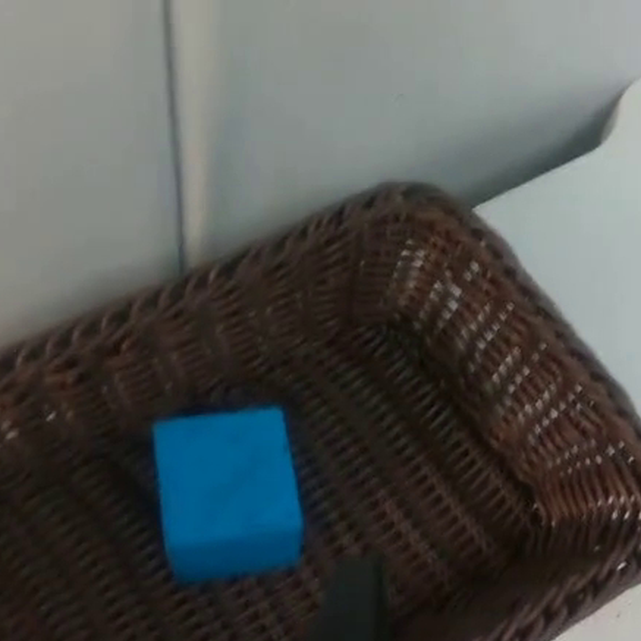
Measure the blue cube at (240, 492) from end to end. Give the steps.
Actual span ≈ 4.8 cm
Endpoints: (162, 502), (296, 485)
Span in the image = √((296 − 162)² + (502 − 485)²) = 135 px
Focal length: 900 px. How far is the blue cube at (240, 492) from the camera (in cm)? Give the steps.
Distance = focal length × actual span ÷ span in the image = 900 × 4.8 ÷ 135 = 32.0 cm
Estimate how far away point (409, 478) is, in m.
0.396
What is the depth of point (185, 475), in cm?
32.6
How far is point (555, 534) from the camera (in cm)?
38.2
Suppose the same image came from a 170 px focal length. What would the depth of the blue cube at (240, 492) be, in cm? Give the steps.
Distance = focal length × actual span ÷ span in the image = 170 × 4.8 ÷ 135 = 6.0 cm
